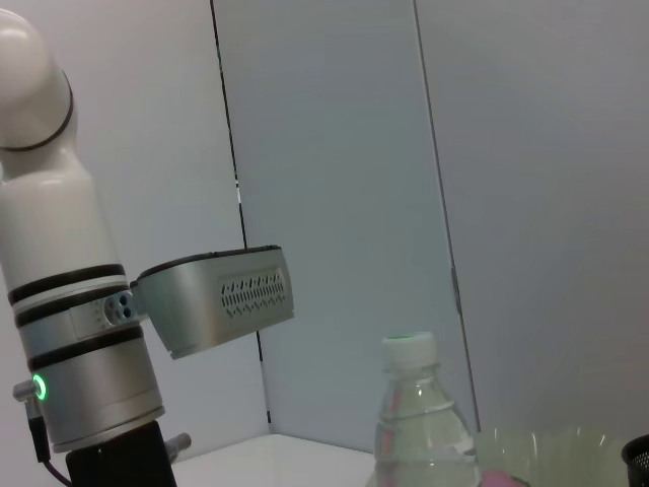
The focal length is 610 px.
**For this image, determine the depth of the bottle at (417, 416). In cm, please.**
34.6 centimetres

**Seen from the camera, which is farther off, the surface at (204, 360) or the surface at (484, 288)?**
the surface at (204, 360)

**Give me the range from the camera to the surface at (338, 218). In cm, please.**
77.2 centimetres

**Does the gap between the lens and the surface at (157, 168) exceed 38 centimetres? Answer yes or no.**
yes

